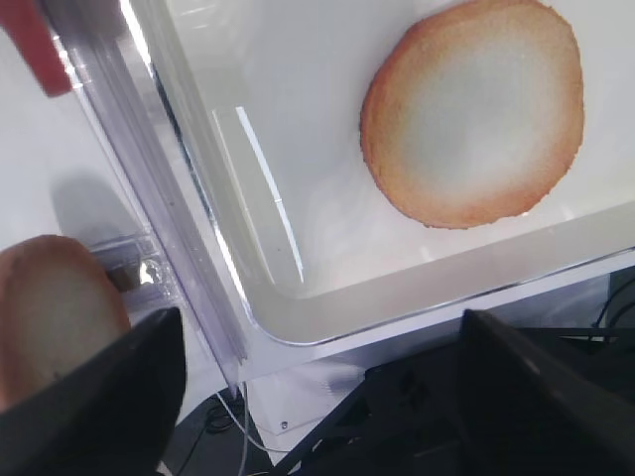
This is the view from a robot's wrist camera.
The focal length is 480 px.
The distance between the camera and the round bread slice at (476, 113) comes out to 19.6cm.
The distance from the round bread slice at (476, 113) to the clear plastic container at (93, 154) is 15.4cm.
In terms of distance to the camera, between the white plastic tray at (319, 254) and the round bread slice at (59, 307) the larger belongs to the white plastic tray.
